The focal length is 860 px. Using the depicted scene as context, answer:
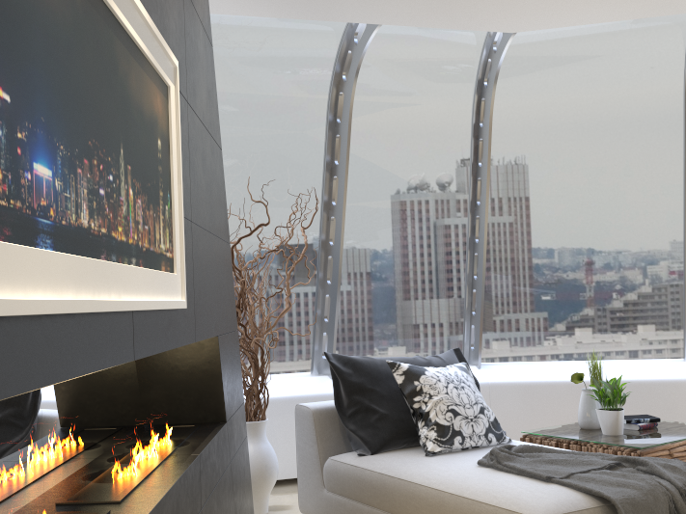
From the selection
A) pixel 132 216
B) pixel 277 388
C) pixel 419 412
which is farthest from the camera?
pixel 277 388

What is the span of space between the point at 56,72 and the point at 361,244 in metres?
5.02

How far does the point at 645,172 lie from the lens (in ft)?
21.2

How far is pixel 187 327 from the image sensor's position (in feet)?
9.48

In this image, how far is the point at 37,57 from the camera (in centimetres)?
144

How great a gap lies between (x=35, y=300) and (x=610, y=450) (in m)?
4.21

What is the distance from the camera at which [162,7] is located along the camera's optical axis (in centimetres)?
268

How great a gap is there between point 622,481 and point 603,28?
3569 mm

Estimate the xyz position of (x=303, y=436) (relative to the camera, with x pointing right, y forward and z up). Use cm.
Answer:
(-23, 500, -105)

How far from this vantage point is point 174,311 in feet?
8.69

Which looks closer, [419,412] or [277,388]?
[419,412]

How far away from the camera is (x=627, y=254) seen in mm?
6639

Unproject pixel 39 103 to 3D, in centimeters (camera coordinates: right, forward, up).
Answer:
(-52, 144, 26)

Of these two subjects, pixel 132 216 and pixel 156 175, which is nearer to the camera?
pixel 132 216

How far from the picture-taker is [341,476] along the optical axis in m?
4.62

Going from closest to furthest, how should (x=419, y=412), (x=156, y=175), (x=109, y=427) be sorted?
(x=156, y=175), (x=109, y=427), (x=419, y=412)

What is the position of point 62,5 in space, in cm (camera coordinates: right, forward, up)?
(-53, 160, 47)

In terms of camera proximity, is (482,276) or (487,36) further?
(482,276)

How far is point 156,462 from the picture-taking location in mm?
2871

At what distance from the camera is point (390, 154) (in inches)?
253

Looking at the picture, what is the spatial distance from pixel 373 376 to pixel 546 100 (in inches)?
110

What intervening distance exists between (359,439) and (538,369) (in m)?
2.42

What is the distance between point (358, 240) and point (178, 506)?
406 cm
